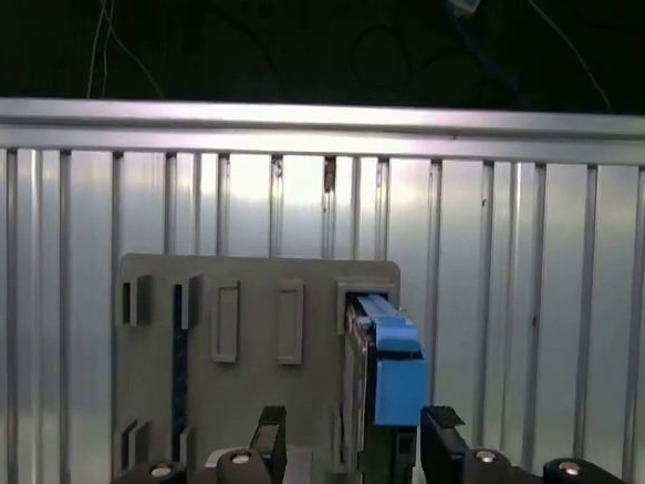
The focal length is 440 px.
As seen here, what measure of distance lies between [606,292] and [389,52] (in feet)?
3.187

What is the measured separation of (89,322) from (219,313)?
105mm

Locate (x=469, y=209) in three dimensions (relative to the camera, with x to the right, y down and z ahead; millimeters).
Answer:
(111, -24, 332)

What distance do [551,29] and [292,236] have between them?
1156 mm

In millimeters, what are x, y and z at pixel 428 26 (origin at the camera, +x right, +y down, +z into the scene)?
(275, -559, 1143)

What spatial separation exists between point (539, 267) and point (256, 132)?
0.786 feet

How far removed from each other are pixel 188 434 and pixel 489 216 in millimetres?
274

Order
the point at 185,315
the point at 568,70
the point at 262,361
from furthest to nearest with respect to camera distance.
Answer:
1. the point at 568,70
2. the point at 262,361
3. the point at 185,315

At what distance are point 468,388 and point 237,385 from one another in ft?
0.577

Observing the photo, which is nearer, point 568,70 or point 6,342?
point 6,342

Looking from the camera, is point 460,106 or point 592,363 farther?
point 460,106

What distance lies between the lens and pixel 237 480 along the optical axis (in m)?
0.097

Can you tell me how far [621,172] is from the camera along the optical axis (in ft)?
1.085

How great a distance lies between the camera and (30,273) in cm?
33.1

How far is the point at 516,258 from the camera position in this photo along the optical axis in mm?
333

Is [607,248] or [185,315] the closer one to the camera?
[185,315]

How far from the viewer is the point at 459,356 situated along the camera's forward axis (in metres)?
0.333

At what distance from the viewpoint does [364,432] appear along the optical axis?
177 mm

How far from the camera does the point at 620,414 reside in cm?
33.1

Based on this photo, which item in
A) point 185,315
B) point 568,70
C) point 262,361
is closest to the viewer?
point 185,315

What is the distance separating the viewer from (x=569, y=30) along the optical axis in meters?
1.140

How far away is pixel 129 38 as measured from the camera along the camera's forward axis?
1159 mm

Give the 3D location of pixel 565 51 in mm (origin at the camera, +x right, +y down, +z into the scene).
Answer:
(635, -496, 1140)
